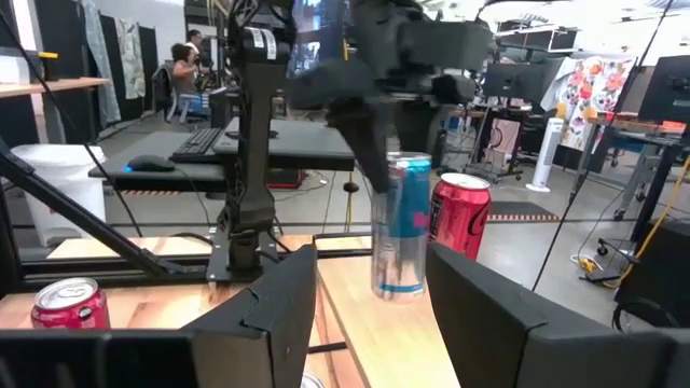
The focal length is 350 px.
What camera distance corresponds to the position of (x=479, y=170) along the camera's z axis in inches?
171.86

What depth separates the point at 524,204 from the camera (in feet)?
12.095

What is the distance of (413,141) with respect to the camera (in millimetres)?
343

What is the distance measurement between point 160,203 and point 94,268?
239.2 cm

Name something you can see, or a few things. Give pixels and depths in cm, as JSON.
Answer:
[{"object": "red can", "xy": [463, 217], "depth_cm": 38.2}, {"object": "slim blue-and-silver can", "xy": [401, 227], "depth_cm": 31.4}]

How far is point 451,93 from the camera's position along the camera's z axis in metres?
0.336

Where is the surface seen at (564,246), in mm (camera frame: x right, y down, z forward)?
(1797, 410, 2809)

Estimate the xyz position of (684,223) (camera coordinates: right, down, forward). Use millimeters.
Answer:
(1777, 145, 1803)

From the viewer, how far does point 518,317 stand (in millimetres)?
61

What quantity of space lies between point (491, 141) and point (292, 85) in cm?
444.9

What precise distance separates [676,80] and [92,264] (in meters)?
3.083

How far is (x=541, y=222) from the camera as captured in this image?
10.711 ft

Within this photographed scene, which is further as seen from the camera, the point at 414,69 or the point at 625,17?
the point at 625,17

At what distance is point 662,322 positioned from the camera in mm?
1704

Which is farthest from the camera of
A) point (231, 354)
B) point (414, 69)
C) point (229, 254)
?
point (229, 254)

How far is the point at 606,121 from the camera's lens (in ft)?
11.120

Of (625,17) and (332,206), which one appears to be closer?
(332,206)

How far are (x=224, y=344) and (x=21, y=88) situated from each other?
2687 mm
